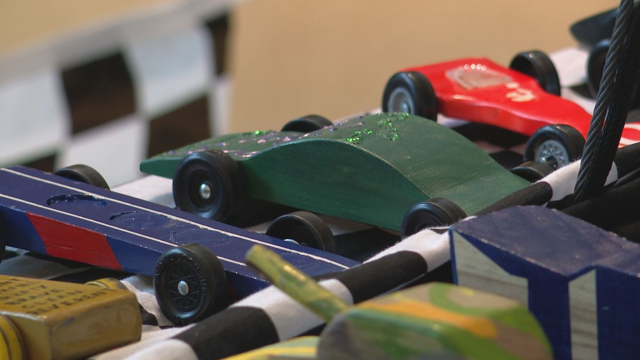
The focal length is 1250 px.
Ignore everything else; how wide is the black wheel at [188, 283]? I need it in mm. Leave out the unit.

29

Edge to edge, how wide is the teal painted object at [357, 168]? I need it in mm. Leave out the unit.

42

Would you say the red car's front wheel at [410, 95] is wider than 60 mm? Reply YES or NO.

NO

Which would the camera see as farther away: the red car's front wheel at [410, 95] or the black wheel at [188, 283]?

red car's front wheel

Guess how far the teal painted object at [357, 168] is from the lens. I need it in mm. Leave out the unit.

508

